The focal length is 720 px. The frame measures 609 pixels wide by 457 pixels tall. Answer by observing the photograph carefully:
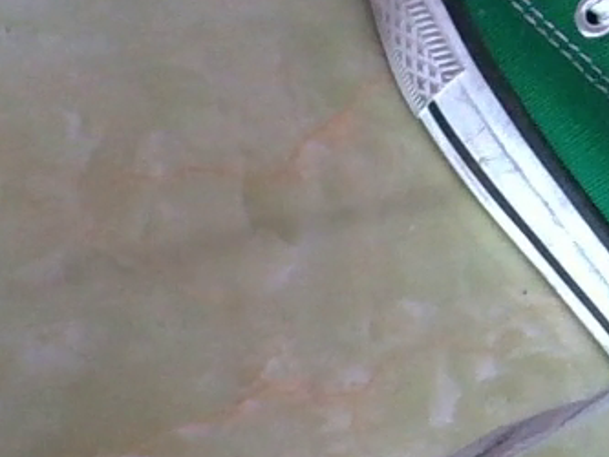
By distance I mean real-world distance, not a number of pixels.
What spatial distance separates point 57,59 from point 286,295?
0.080 meters

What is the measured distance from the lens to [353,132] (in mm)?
192

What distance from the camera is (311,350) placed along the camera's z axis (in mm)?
174

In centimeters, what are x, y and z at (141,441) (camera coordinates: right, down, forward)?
(-3.7, 4.8, 15.7)

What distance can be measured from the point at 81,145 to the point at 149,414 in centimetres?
6.6

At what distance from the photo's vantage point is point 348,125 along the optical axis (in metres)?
0.192

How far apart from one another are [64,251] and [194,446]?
2.14 inches

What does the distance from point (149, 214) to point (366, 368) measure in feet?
0.213

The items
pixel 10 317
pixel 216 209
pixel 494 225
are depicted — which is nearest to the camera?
pixel 10 317

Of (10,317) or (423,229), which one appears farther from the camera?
(423,229)

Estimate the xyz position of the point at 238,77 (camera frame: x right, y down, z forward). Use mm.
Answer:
(-17, -38, 187)

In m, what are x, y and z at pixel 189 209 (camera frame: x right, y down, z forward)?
(-0.028, -0.005, 0.174)

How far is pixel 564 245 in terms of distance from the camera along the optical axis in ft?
0.595

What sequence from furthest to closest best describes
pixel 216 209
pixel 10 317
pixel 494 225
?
pixel 494 225 → pixel 216 209 → pixel 10 317

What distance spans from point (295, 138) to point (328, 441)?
76 mm

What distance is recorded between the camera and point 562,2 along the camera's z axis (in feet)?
0.588

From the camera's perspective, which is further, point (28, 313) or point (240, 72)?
point (240, 72)

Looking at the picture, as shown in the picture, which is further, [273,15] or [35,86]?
[273,15]

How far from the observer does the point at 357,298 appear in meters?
0.180

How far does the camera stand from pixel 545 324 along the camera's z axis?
0.636 ft

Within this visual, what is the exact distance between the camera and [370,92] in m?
0.197

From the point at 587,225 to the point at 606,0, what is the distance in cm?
5.2

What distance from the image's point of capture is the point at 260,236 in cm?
17.8
